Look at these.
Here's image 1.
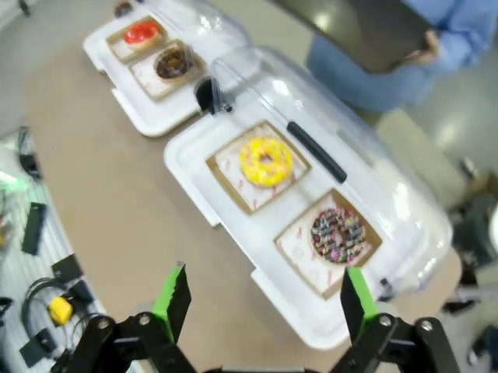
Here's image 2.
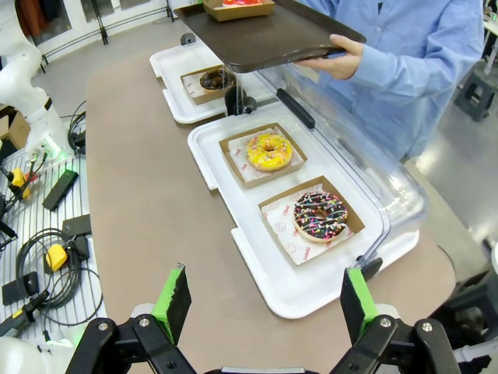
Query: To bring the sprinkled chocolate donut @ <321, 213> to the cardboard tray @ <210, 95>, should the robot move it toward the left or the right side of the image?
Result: left
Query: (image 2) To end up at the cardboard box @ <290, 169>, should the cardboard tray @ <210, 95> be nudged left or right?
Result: right
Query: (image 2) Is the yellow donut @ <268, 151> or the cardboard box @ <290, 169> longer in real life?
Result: the cardboard box
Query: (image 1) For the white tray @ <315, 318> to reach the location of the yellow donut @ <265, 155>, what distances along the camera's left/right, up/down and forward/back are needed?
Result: left: 79 mm, then up: 269 mm, then forward: 72 mm
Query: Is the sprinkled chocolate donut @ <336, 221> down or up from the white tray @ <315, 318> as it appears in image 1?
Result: up
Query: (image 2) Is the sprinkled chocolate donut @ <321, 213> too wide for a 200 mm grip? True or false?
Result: false
